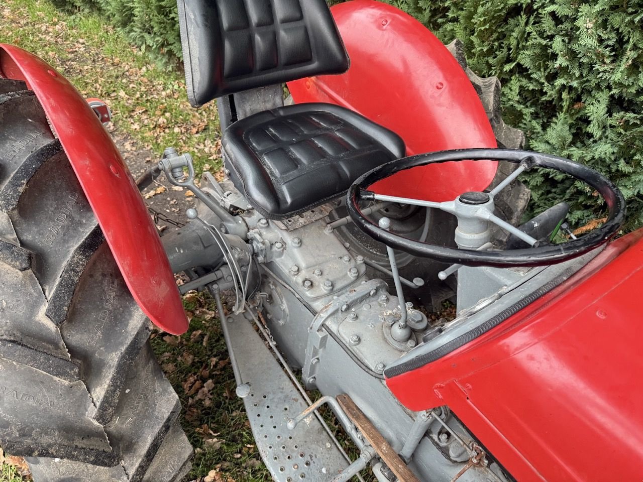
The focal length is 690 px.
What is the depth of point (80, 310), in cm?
119.8
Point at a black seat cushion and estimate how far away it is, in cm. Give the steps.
Location: (303, 155)
Edges: (226, 167), (401, 139)
Size in pixels = √((401 − 226)² + (167 − 139)²) = 177 px
Real size ≈ 41.0 cm
Distance = focal length × real size ÷ size in pixels = 690 × 41.0 ÷ 177 = 159.8 cm
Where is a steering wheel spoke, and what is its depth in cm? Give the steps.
Location: (417, 202)
Edges: (373, 196), (454, 208)
Size in pixels = √((454 − 373)² + (208 − 196)²) = 82 px
Real size ≈ 14.4 cm
Distance = focal length × real size ÷ size in pixels = 690 × 14.4 ÷ 82 = 121.2 cm
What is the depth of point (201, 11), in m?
1.56
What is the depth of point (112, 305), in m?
1.23
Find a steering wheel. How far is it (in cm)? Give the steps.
Location: (484, 212)
Edges: (346, 204), (624, 216)
Size in pixels = √((624 − 346)² + (216 − 204)²) = 278 px
Real size ≈ 45.9 cm
Distance = focal length × real size ÷ size in pixels = 690 × 45.9 ÷ 278 = 113.9 cm
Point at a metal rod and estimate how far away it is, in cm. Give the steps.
Location: (227, 335)
Edges: (214, 288), (238, 385)
Size in pixels = √((238 − 214)² + (385 − 288)²) = 100 px
Real size ≈ 23.1 cm
Distance = focal length × real size ÷ size in pixels = 690 × 23.1 ÷ 100 = 159.4 cm
